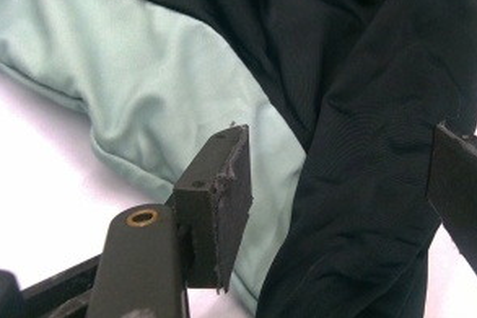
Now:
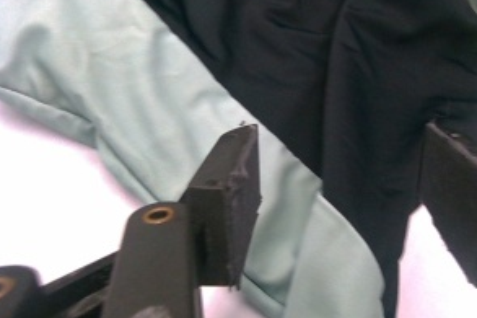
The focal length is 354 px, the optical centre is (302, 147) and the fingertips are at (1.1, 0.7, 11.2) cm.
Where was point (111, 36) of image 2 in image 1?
[217, 108]
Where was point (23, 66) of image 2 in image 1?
[133, 133]
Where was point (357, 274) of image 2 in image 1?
out of view
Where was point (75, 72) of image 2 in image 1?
[185, 147]
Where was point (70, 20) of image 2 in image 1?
[184, 91]
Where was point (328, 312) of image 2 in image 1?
out of view
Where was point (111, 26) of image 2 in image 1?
[218, 97]
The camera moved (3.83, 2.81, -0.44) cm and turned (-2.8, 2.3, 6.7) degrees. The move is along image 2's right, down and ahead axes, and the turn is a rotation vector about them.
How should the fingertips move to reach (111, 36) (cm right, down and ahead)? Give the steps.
Match in image 1: (217, 108)
Lens distortion: small
Without the rotation = (217, 108) rotated by (2.8, -2.3, -6.7) degrees = (196, 101)
Disparity in x = 196 - 111 = 85 px
Pixels from centre = 196 - 302 = -106 px
Depth = (focal length · move right - pixels from centre · move ahead) / disparity = (354 · 3.83 - (-106) · (-0.44)) / 85 = (1355.82 - 46.64) / 85 = 1309.18 / 85 = 15.4 cm
Right of the camera = (x - centre x) · depth / focal length = (111 - 302) · 15.4 / 354 = -8.3 cm
Down from the camera = (y - centre y) · depth / focal length = (36 - 147) · 15.4 / 354 = -4.8 cm
Offset = (right, down, depth) - fingertips = (-8.3, -4.8, 15.4) - (1.1, 0.7, 11.2) = (-9.4, -5.5, 4.2) cm
Between the fingers? no
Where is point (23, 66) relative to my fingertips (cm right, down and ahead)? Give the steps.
Match in image 1: (133, 133)
Lens distortion: small
Without the rotation = (133, 133) rotated by (2.8, -2.3, -6.7) degrees = (113, 136)
Disparity in x = 113 - 23 = 90 px
Pixels from centre = 113 - 302 = -189 px
Depth = (focal length · move right - pixels from centre · move ahead) / disparity = (354 · 3.83 - (-189) · (-0.44)) / 90 = (1355.82 - 83.16) / 90 = 1272.66 / 90 = 14.1 cm
Right of the camera ≈ -11.3 cm
Down from the camera ≈ -3.3 cm
Offset = (right, down, depth) - fingertips = (-11.3, -3.3, 14.1) - (1.1, 0.7, 11.2) = (-12.4, -4.0, 2.9) cm
Between the fingers? no
